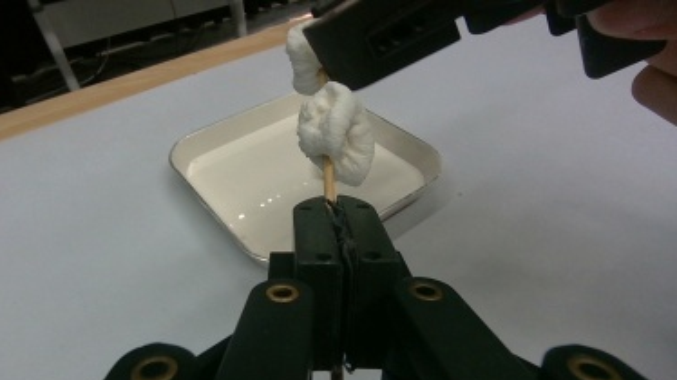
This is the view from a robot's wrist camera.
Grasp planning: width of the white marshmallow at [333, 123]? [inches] 0.9 inches
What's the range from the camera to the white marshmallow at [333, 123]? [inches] 3.6 inches
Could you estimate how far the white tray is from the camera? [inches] 11.7 inches
